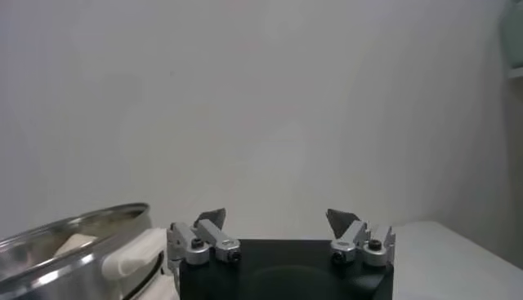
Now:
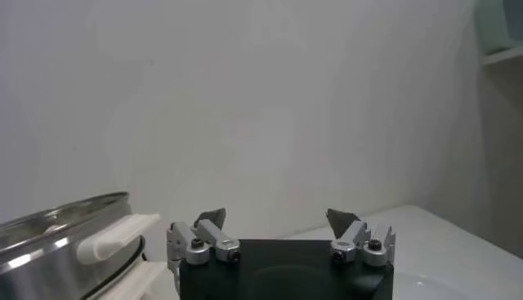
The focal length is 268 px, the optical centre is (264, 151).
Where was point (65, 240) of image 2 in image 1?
[91, 256]
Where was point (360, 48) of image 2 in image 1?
[379, 60]
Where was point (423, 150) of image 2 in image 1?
[443, 164]
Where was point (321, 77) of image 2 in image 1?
[339, 89]
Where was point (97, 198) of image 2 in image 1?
[117, 208]
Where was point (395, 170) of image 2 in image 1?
[413, 184]
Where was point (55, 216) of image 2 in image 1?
[77, 224]
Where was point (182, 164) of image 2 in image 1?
[199, 173]
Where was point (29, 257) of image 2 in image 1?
[57, 273]
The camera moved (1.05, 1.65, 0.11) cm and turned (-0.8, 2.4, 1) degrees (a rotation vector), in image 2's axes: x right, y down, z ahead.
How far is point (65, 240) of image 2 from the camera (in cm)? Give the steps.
Match in image 1: (91, 256)
Lens distortion: small
With the camera's turn undone = (91, 256) rotated by (0.8, -2.4, -1) degrees = (78, 258)
Disparity in y = 258 - 240 = 18 px
Pixels from centre = 258 - 151 = 107 px
Depth = (focal length * move down - pixels from centre * move ahead) / disparity = (268 * 1.65 - 107 * 0.11) / 18 = (442.2 - 11.77) / 18 = 430.43 / 18 = 23.9 cm
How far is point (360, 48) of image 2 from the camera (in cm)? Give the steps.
Match in image 1: (379, 60)
Lens distortion: small
With the camera's turn undone = (379, 60) rotated by (0.8, -2.4, -1) degrees = (365, 55)
Disparity in y = 55 - 48 = 7 px, too small to triangulate
Estimated depth ~ 57.4 cm
